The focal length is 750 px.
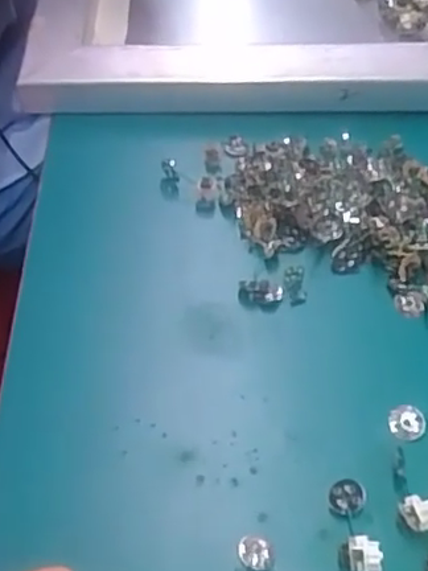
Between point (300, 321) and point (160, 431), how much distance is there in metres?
0.093

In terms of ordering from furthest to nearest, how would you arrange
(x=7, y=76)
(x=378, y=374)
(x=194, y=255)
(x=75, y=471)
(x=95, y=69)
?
(x=7, y=76), (x=95, y=69), (x=194, y=255), (x=378, y=374), (x=75, y=471)

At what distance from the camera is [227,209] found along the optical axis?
16.84 inches

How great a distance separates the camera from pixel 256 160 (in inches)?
16.89

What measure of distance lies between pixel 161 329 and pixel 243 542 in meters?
0.110

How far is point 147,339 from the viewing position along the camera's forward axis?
0.376 metres

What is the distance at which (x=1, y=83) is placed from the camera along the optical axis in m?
0.636

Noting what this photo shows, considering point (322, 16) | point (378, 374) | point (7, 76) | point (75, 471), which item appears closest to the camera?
point (75, 471)

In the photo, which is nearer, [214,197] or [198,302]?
[198,302]

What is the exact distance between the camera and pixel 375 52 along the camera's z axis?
468 mm

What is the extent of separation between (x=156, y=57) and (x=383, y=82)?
13.9cm

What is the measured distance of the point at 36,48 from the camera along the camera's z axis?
1.538 ft

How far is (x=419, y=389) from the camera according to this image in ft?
1.195

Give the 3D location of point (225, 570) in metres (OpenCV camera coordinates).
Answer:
(0.004, 0.116, 0.315)

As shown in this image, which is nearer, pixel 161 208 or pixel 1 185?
pixel 161 208

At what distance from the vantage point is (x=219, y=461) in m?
0.342

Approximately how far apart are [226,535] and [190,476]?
30 millimetres

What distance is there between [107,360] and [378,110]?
0.236 m

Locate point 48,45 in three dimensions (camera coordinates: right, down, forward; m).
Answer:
(-0.107, -0.154, 0.472)

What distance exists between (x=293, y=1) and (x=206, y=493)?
1.214 feet

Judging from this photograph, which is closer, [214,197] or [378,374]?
[378,374]

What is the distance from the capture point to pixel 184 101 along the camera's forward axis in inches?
18.49

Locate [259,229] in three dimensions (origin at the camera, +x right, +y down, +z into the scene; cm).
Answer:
(2.4, -3.0, 40.7)
